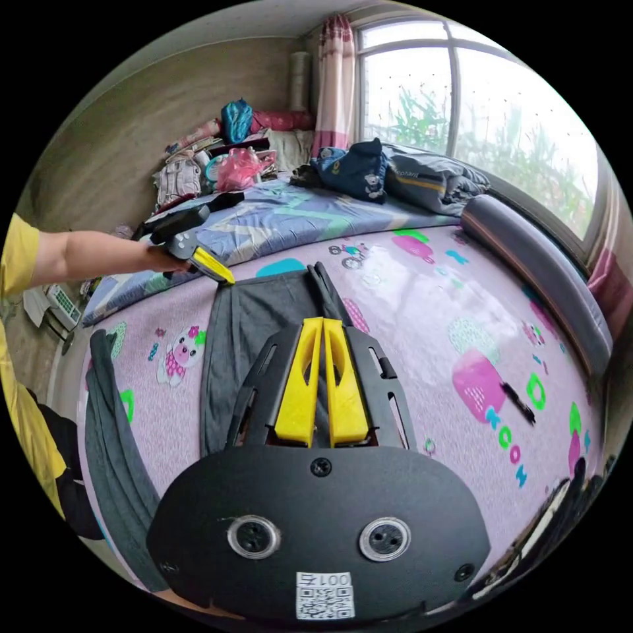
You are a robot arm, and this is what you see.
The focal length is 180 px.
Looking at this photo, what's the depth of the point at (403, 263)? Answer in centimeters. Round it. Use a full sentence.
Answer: Seen from the camera, the point at (403, 263) lies at a depth of 50 centimeters.
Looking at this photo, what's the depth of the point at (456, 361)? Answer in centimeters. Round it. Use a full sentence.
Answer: Seen from the camera, the point at (456, 361) lies at a depth of 31 centimeters.
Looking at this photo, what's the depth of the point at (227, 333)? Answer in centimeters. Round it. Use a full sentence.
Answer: Seen from the camera, the point at (227, 333) lies at a depth of 35 centimeters.
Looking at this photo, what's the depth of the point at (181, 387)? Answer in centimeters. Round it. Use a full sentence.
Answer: Seen from the camera, the point at (181, 387) lies at a depth of 28 centimeters.
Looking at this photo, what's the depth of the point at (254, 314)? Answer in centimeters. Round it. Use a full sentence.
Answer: Seen from the camera, the point at (254, 314) lies at a depth of 38 centimeters.
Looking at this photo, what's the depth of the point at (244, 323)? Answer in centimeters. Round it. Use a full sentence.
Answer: Seen from the camera, the point at (244, 323) lies at a depth of 36 centimeters.
